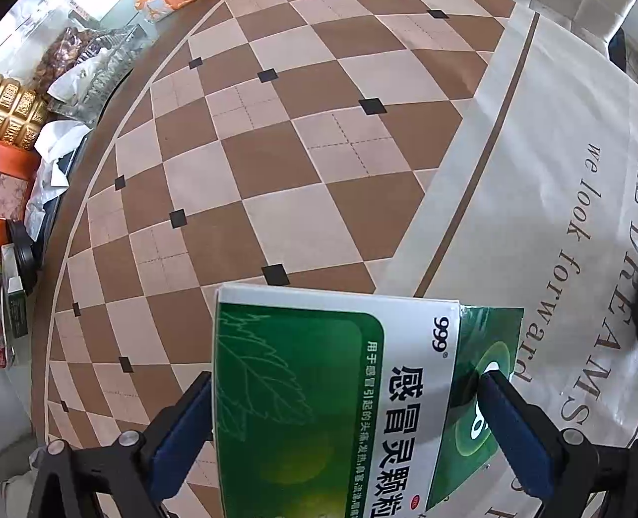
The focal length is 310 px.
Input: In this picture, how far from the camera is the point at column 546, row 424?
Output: 0.059 meters, roughly.
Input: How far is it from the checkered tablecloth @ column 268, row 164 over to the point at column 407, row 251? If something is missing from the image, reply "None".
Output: That's roughly 0.103 meters.
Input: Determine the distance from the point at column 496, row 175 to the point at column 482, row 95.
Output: It comes to 0.065 meters.
